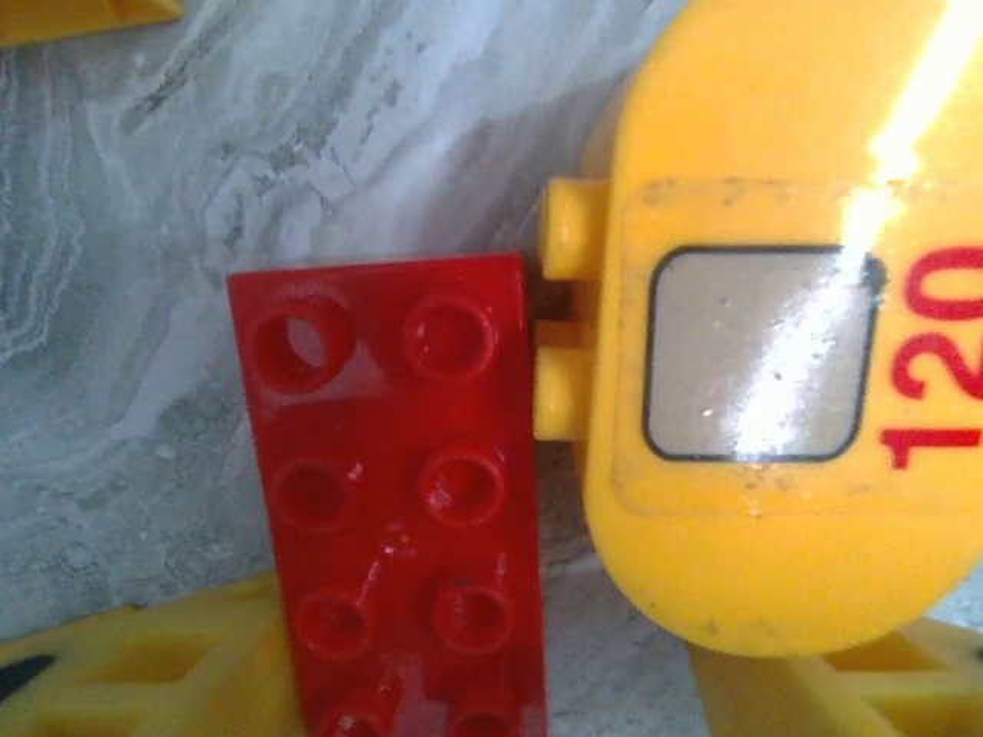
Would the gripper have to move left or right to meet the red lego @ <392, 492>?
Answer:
Left
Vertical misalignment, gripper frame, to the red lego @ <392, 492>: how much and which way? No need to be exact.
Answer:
0.03 m up
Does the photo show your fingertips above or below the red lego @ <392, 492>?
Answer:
Below
